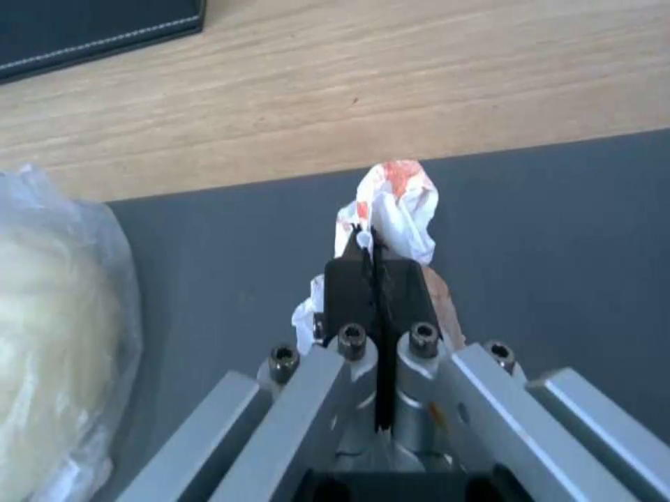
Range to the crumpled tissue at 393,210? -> roughly 14.5 centimeters
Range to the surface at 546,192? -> roughly 15.9 centimeters
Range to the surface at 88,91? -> roughly 24.1 centimeters
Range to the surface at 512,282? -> roughly 14.2 centimeters
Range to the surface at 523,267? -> roughly 14.4 centimeters
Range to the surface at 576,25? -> roughly 22.7 centimeters
